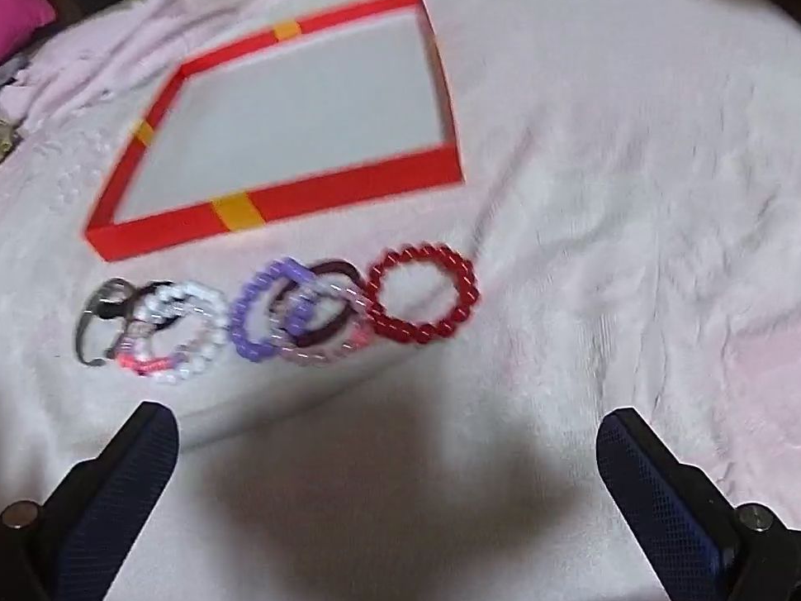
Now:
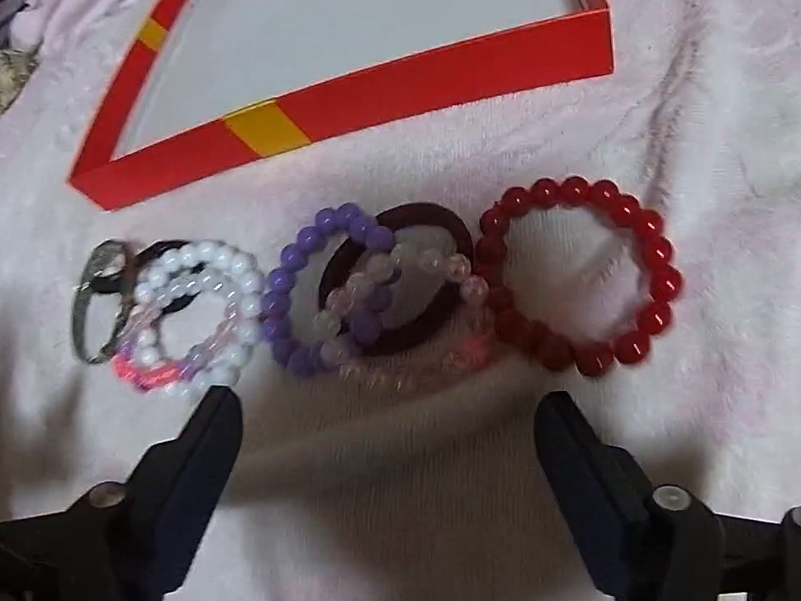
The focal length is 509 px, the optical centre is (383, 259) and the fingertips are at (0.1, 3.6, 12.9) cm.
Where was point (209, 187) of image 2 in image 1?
[192, 248]
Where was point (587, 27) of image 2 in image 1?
[446, 156]
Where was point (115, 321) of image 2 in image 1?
[117, 334]
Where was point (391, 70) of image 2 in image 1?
[320, 180]
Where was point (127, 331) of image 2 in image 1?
[128, 338]
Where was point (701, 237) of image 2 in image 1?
[503, 275]
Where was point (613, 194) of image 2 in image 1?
[446, 253]
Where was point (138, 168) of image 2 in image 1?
[137, 231]
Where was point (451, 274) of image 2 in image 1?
[348, 298]
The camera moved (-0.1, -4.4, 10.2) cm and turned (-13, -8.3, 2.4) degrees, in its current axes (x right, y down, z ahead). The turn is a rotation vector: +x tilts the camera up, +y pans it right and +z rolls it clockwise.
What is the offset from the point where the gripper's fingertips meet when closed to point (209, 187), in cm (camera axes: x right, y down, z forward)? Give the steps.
Match in image 1: (192, 248)
Lens distortion: too large to triangulate
Depth by eye ≈ 22.6 cm
Right of the camera ≈ -8.2 cm
Down from the camera ≈ -3.4 cm
From the fingertips = (right, down, depth) − fingertips = (-8.2, -3.4, 22.6) − (0.1, 3.6, 12.9) = (-8.3, -7.0, 9.7) cm
If I closed now, would that point be between the fingertips? no
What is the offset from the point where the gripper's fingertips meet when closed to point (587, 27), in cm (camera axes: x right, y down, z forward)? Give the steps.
Match in image 1: (446, 156)
Lens distortion: too large to triangulate
Depth by eye ≈ 15.0 cm
Right of the camera ≈ 6.9 cm
Down from the camera ≈ -7.9 cm
From the fingertips = (right, down, depth) − fingertips = (6.9, -7.9, 15.0) − (0.1, 3.6, 12.9) = (6.8, -11.5, 2.1) cm
If I closed now, would that point be between the fingertips? no
